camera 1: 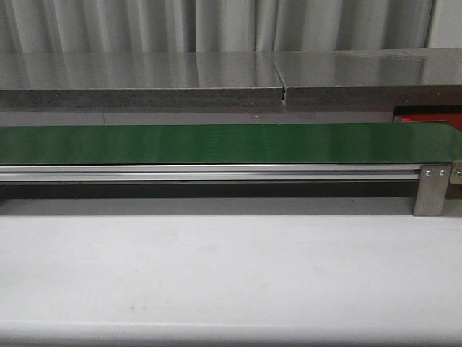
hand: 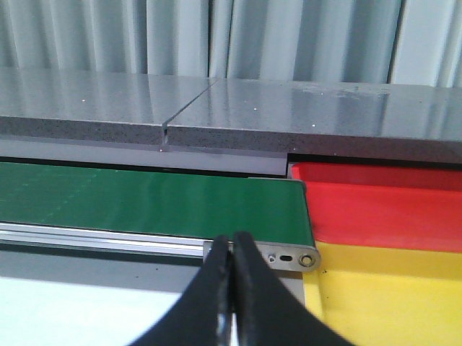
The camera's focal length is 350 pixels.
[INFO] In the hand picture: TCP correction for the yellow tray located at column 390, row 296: Right: 6.5 inches; down: 7.5 inches
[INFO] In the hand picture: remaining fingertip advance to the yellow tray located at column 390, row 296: 8.1 inches
